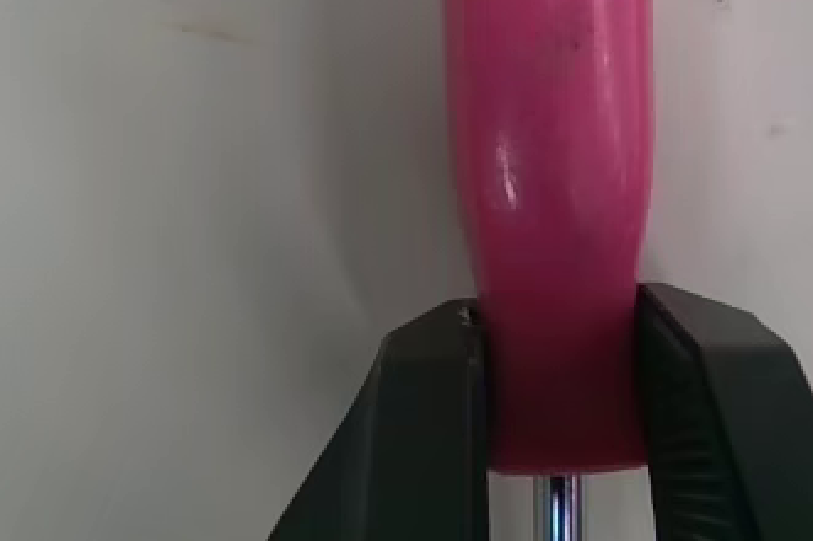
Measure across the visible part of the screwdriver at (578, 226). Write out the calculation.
True size ≈ 1.6 cm
Edge pixels: (466, 230), (641, 224)
Size in pixels = √((641 - 466)² + (230 - 224)²) = 175 px
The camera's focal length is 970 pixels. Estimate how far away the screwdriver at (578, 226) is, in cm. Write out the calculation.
Distance = focal length × true size / size in pixels = 970 × 1.6 / 175 = 8.9 cm
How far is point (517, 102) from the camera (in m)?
0.09
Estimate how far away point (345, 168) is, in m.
0.10
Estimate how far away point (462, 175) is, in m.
0.09
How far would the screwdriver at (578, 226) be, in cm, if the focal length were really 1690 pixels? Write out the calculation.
Distance = focal length × true size / size in pixels = 1690 × 1.6 / 175 = 15.5 cm
